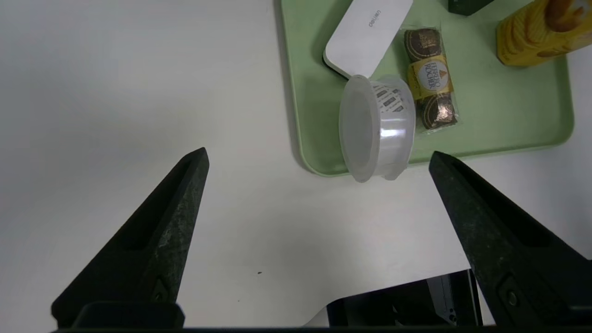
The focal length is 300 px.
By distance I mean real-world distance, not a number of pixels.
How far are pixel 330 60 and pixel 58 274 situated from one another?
1.176 feet

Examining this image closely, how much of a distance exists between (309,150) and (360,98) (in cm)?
8.9

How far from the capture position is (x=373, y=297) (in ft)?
1.166

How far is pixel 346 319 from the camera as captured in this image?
1.142ft

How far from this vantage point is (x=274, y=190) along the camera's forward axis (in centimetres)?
33.9

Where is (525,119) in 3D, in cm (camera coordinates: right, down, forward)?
(31.0, -6.6, 39.8)

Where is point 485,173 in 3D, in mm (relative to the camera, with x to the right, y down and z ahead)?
(249, 6, 387)

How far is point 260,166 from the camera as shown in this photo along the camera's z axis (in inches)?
13.25

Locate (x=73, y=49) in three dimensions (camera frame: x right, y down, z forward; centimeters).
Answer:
(-23.0, -12.4, 30.6)

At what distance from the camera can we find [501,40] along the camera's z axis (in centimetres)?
38.4

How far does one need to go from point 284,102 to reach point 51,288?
30.7 cm

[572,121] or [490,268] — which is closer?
[490,268]

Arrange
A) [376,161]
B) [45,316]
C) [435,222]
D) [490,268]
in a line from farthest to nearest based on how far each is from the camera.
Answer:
[435,222] > [45,316] > [376,161] > [490,268]

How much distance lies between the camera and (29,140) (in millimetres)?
296

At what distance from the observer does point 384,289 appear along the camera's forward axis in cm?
35.9

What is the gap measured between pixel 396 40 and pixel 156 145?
1.015 feet

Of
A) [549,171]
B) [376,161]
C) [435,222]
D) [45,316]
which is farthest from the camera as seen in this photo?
[549,171]

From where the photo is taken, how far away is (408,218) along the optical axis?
14.44 inches

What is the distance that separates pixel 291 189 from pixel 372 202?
101 millimetres

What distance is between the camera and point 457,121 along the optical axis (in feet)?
1.246

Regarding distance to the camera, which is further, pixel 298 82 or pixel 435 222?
pixel 435 222

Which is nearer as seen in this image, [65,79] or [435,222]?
[65,79]

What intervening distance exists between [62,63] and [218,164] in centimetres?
18.8
